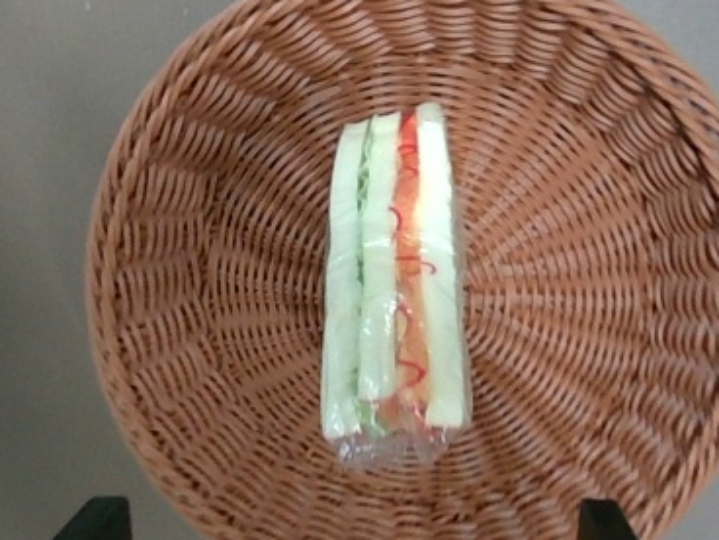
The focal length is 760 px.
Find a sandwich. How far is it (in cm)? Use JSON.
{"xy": [395, 286], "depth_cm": 27.7}
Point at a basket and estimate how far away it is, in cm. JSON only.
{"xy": [630, 278], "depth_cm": 35.8}
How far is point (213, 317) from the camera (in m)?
0.378
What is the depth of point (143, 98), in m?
0.317
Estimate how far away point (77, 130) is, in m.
0.373
